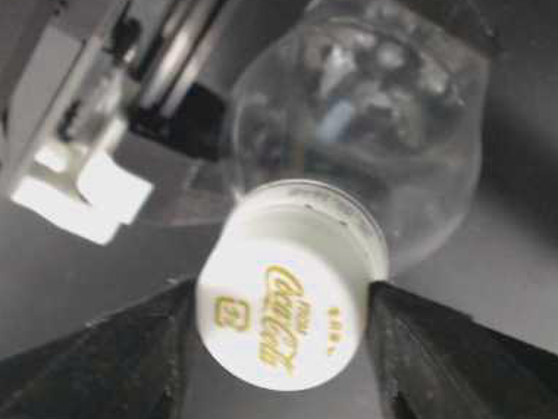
Query: How far is the white cap at (291, 266) from me, looking through this camera in inches? Answer in a sentence.
Result: The camera sees the white cap at (291, 266) at a depth of 6.1 inches.
Query: Could you tell me the width of the white cap at (291, 266) in inches? Answer in a sentence.
Result: To fit around the white cap at (291, 266), the fingers should spread 1.1 inches.
